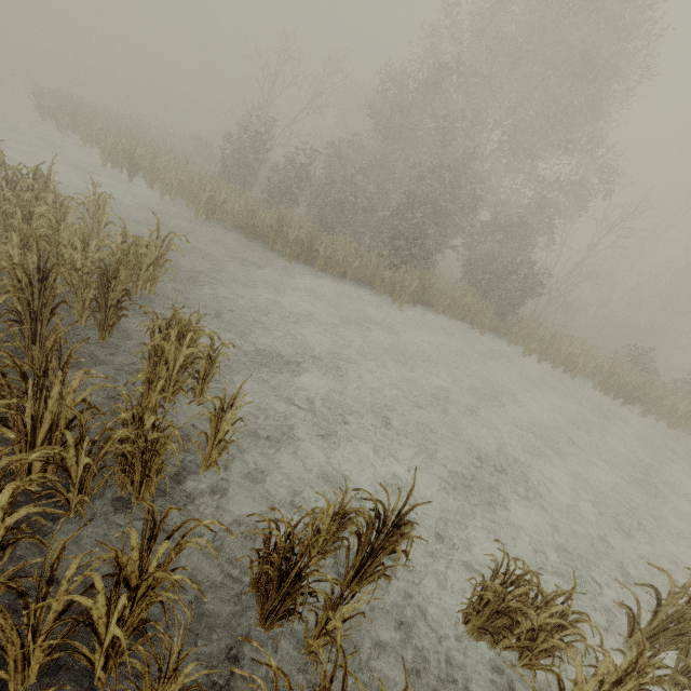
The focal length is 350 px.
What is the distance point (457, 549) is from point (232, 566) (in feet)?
11.5

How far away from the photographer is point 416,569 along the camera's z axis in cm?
486

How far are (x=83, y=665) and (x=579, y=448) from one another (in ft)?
41.1

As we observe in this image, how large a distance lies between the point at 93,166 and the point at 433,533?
73.3ft

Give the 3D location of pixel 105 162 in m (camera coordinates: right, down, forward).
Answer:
(-12.56, -9.57, 18.06)

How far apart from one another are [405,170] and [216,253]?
16.6 metres

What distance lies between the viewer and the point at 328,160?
25.8 m

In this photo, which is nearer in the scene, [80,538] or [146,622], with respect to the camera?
[146,622]

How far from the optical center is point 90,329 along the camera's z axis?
6445mm

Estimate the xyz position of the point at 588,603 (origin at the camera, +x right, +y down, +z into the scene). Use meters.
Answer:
(3.94, 4.17, 5.60)

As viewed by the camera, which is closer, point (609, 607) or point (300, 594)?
point (300, 594)

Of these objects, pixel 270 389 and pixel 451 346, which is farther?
pixel 451 346

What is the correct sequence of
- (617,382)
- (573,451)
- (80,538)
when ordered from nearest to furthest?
(80,538), (573,451), (617,382)

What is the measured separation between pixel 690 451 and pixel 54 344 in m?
22.1

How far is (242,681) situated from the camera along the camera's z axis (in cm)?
313

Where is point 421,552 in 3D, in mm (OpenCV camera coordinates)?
(1136, 3086, 5156)

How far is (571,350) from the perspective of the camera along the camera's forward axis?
57.8 ft

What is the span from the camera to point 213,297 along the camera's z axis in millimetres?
9766

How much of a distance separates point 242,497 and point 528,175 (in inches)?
1010

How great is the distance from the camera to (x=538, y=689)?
162 inches

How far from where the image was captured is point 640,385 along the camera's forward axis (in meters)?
17.8

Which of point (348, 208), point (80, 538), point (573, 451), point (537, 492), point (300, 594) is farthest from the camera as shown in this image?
point (348, 208)

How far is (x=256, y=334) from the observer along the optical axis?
8922 mm
